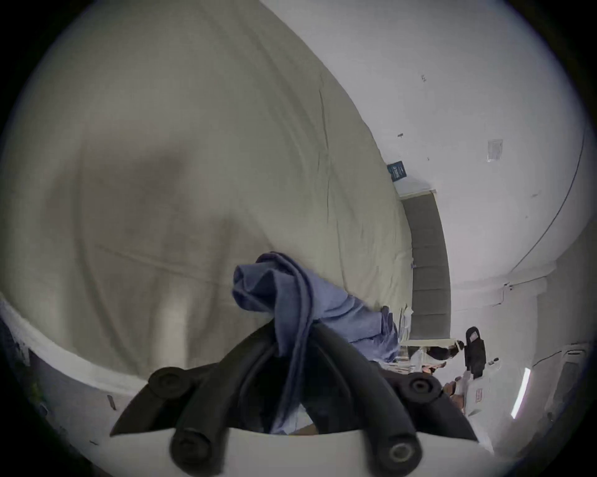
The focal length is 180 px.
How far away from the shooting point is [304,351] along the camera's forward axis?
78 mm

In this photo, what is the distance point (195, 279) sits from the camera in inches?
4.96

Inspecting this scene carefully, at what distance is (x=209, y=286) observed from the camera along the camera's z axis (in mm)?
135

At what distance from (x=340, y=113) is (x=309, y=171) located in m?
0.378

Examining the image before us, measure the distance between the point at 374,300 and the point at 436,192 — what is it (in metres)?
1.342

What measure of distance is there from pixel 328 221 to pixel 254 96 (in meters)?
0.231

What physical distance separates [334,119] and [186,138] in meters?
0.422

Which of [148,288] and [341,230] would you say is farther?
[341,230]

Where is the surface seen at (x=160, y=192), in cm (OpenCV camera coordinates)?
(-11.0, -3.8, 10.9)

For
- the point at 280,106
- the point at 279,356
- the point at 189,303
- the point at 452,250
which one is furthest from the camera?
the point at 452,250

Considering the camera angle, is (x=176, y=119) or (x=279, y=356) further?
(x=176, y=119)

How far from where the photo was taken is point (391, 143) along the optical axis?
99.3 centimetres

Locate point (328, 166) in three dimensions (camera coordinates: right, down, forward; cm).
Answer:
(5.8, -14.3, 32.2)

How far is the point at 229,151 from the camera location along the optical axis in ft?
0.531

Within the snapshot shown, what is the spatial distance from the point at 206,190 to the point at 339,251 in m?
0.242

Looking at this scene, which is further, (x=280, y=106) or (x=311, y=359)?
(x=280, y=106)

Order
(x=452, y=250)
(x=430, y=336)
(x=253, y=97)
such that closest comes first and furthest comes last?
(x=253, y=97) → (x=430, y=336) → (x=452, y=250)

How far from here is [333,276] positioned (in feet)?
0.952

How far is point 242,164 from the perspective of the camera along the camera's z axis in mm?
173

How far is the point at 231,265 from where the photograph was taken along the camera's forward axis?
0.153 meters

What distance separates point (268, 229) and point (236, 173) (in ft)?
0.229

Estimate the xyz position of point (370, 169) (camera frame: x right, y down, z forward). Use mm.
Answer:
(278, -272, 615)

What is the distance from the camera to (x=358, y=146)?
1.759ft
